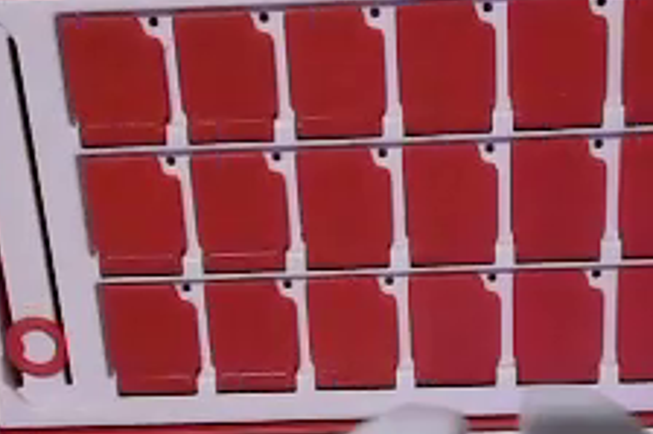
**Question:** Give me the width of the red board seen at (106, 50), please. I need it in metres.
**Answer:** 0.028 m

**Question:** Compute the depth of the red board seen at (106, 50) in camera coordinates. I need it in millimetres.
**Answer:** 282 mm

